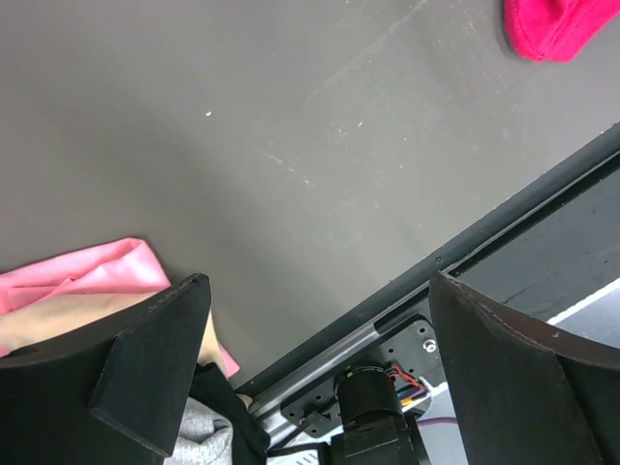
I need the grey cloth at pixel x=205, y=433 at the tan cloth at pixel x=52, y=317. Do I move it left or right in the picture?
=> left
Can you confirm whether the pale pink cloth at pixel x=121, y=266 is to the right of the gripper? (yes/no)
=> no
